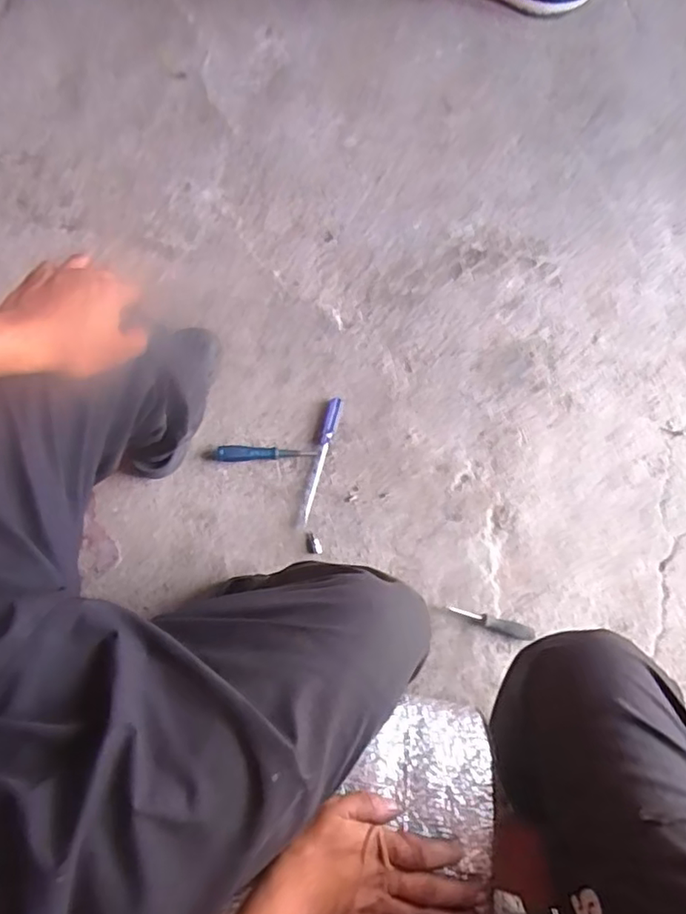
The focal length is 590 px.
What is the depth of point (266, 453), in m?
0.998
